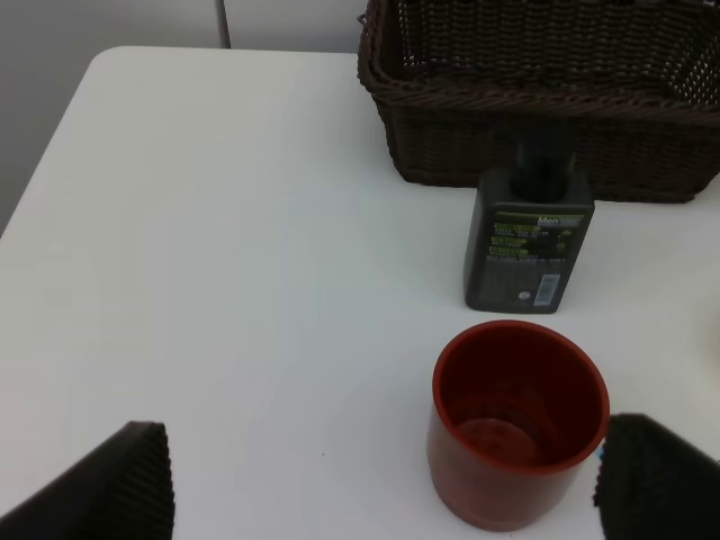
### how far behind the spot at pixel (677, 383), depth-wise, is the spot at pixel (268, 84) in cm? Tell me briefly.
By about 19.7 cm.

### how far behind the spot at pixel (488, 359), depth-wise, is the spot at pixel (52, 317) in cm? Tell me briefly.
By about 8.4 cm.

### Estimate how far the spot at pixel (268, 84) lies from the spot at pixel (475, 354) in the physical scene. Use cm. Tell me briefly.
Just about 36.5 cm.

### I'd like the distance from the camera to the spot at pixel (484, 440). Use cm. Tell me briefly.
Depth: 38.9 cm.

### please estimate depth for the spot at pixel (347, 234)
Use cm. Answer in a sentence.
I'd estimate 49.8 cm.

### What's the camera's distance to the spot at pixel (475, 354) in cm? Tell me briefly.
About 35.4 cm from the camera.

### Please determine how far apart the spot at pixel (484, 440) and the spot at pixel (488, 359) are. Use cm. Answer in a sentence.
The distance is about 5.6 cm.

